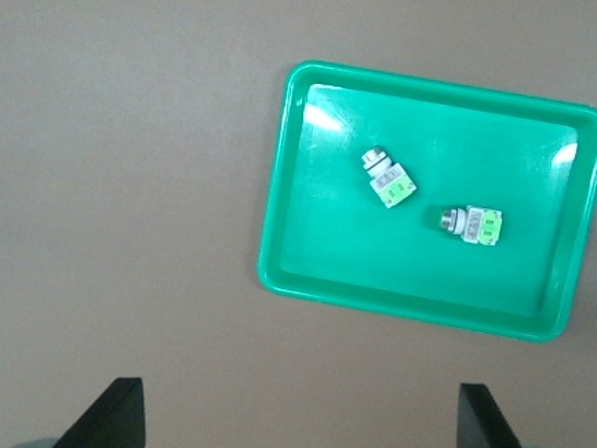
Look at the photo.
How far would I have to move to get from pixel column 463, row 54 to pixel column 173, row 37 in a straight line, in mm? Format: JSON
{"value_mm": 316}
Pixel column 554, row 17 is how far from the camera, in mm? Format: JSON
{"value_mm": 534}
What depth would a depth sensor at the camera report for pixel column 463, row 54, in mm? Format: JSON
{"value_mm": 552}
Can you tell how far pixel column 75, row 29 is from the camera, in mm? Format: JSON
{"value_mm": 603}
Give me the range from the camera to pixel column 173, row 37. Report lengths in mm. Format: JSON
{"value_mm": 591}
